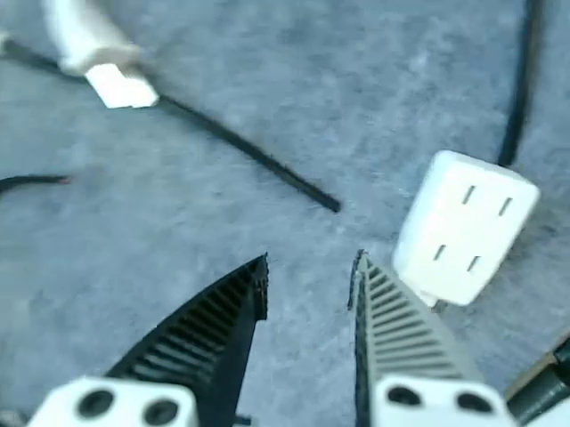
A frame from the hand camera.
Q1. What depth would a depth sensor at the camera report for the white socket block seen at x=462, y=226? Tell me briefly.
A1. The camera is separated from the white socket block seen at x=462, y=226 by 12.9cm.

Q2. In this picture, how far from the camera is the point at x=201, y=390? Tell me briefly.
A2. From the lens, the point at x=201, y=390 is about 8.0cm away.

Q3. How far back from the lens is the point at x=135, y=318? Tell me briefly.
A3. In this image, the depth of the point at x=135, y=318 is roughly 18.7cm.

